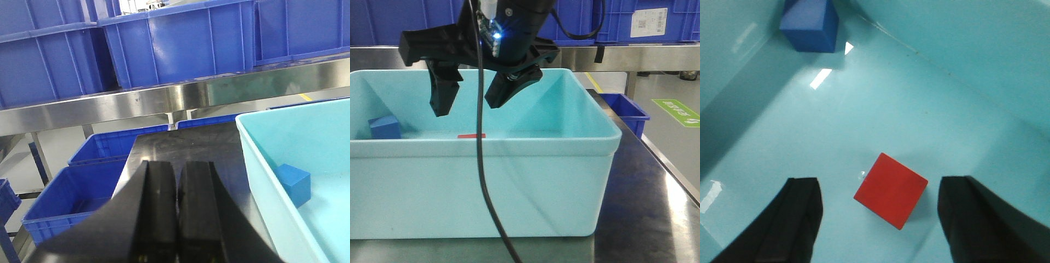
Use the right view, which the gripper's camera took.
Prompt: Is the blue cube at (810, 24) nearer to the point the photo was taken from than the red cube at (891, 189)? Return JSON.
Response: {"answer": false}

Prompt: Find the depth of the surface at (1017, 242). I need it in inches. Return JSON.
Response: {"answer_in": 2.6}

Prompt: Report the depth value at the surface at (798, 24). I need it in inches. Return JSON.
Response: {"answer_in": 8.5}

